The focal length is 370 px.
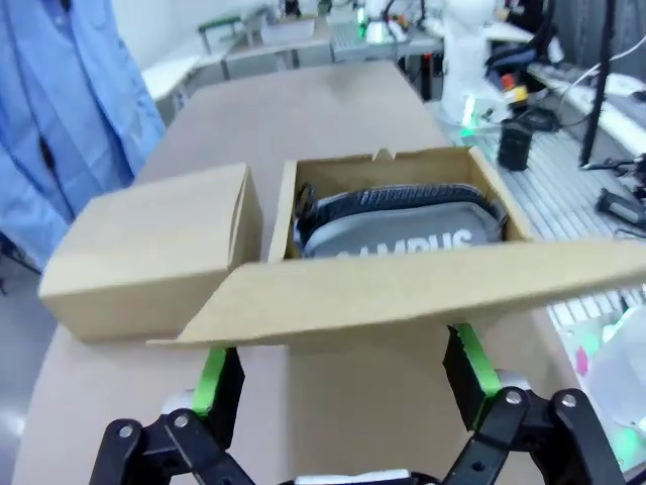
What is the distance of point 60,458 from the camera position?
0.263 metres

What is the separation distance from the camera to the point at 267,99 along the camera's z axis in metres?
0.845

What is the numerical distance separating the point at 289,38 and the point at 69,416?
187.0 cm

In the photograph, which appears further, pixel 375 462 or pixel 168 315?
pixel 168 315

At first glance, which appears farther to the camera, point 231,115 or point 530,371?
point 231,115

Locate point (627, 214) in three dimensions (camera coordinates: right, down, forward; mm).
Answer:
(638, -69, 575)

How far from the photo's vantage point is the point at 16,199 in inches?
18.19

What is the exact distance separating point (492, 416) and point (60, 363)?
18.23 inches

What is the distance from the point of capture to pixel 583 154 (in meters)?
0.562

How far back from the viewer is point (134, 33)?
7.336ft

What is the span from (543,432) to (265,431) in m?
0.257

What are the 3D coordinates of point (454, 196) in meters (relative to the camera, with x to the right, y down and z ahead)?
(0.130, -0.051, 0.344)

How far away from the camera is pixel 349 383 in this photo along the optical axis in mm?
314

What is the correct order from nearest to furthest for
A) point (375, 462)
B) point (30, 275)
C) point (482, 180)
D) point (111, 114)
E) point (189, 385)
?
point (375, 462), point (189, 385), point (482, 180), point (111, 114), point (30, 275)

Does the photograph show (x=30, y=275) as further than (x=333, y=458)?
Yes

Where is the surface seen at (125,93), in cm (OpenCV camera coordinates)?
(-44.8, -35.0, 69.8)

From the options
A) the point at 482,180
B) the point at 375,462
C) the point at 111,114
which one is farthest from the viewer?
the point at 111,114

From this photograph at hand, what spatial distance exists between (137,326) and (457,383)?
1.148 feet

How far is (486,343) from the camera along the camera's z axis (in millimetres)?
321

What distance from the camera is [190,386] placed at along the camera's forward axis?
323 mm

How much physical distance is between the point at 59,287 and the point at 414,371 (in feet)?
1.212

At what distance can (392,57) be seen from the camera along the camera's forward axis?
5.171 ft

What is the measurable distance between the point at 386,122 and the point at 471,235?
39.5cm
